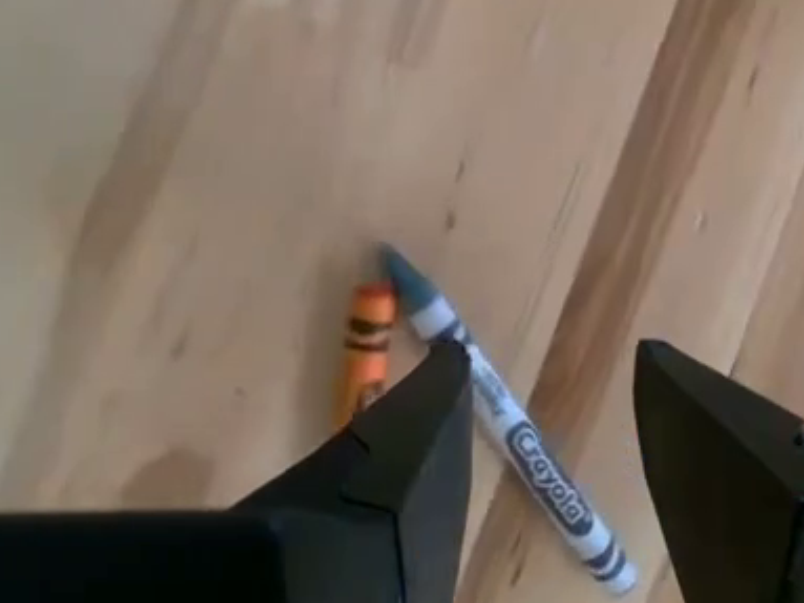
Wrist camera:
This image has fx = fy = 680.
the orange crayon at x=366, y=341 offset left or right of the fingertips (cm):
3.7 left
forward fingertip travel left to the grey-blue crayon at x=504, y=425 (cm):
2.5
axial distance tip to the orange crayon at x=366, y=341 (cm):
2.6
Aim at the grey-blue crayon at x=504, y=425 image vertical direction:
down
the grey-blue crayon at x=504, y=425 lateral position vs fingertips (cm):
0.9 left
